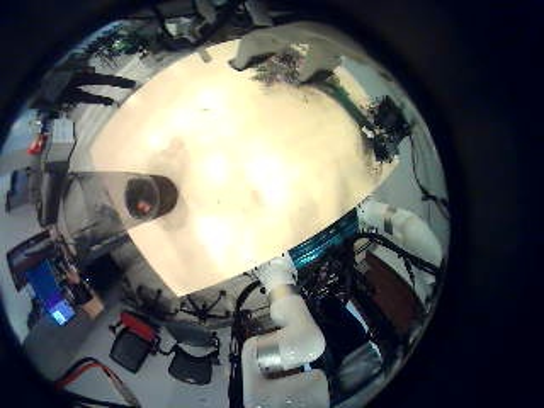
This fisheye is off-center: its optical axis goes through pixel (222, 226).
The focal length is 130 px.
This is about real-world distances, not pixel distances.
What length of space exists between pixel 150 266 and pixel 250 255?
1460mm

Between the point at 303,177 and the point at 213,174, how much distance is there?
0.244 m

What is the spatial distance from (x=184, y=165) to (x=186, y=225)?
17.2 centimetres

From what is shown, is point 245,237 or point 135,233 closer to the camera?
point 245,237

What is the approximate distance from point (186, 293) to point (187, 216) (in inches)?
12.23

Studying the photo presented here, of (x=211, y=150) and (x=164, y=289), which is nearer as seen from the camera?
(x=211, y=150)

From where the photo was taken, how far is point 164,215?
0.349m

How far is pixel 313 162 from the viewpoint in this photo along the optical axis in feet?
0.909

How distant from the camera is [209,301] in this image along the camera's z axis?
1.465 metres

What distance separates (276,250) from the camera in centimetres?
36.3

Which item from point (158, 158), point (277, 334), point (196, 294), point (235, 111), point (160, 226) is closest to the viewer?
point (277, 334)

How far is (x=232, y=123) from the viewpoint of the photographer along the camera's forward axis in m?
0.276

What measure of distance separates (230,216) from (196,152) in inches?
7.90

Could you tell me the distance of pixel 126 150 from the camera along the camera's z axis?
32.3cm

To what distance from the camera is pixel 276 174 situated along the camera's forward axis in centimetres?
30.2

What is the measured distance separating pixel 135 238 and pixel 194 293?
1294 millimetres

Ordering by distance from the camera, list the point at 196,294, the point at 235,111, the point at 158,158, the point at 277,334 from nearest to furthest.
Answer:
the point at 277,334 < the point at 235,111 < the point at 158,158 < the point at 196,294

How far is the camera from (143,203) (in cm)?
21.7

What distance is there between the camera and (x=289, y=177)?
0.300 m

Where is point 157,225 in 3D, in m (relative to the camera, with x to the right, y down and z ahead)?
(-0.209, -0.003, 0.386)

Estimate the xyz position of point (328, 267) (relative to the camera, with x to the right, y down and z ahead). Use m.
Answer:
(0.490, 0.190, 0.454)

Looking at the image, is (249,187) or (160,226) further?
(160,226)

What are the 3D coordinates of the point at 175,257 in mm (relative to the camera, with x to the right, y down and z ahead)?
(-156, 107, 412)
